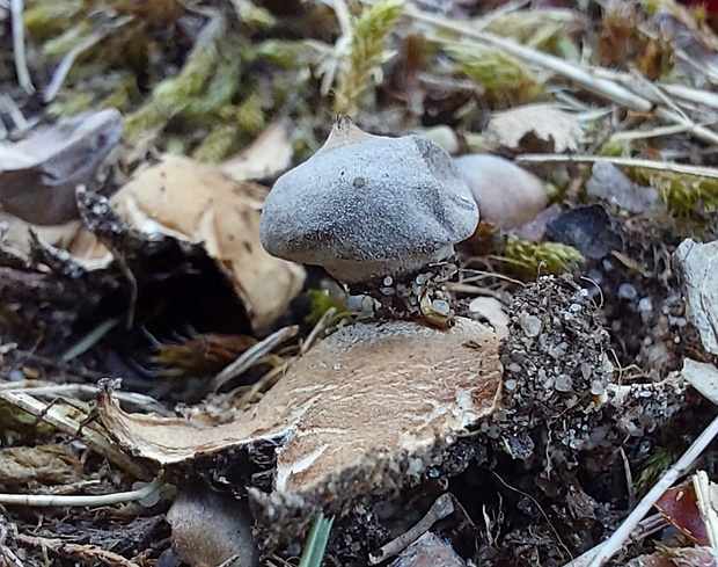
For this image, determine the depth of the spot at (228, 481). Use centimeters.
5.4
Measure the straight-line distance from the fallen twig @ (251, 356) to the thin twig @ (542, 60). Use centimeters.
3.4
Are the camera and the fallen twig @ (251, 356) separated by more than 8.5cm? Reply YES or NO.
NO
